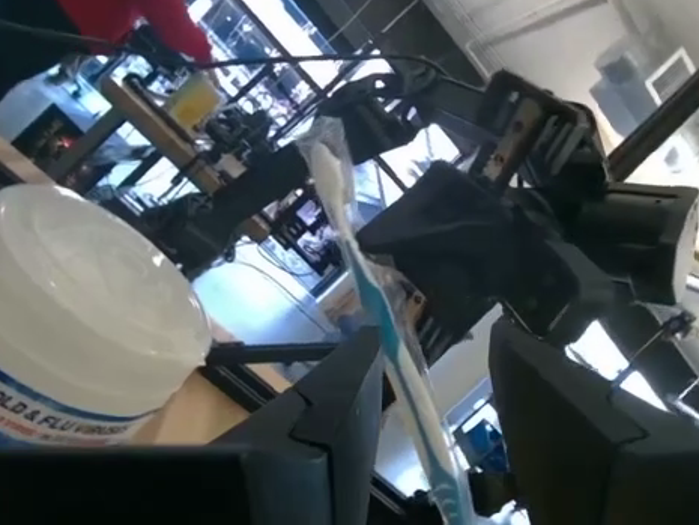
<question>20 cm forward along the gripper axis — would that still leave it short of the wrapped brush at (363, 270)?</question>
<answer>no</answer>
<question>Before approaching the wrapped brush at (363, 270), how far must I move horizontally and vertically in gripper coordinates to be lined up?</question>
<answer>left by 2.6 cm / down by 2.3 cm</answer>
